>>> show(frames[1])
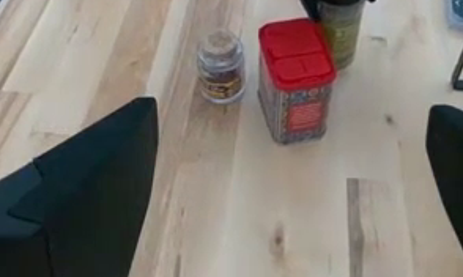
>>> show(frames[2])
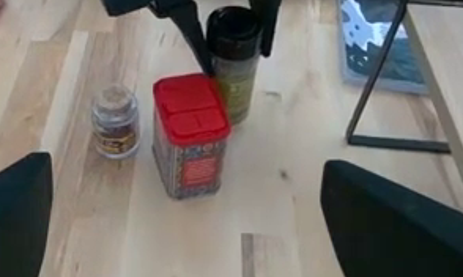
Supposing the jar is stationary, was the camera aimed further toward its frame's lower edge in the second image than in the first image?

no

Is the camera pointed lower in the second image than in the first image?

no

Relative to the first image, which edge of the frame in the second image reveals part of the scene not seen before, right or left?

right

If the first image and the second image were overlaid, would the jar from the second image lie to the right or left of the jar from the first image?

left

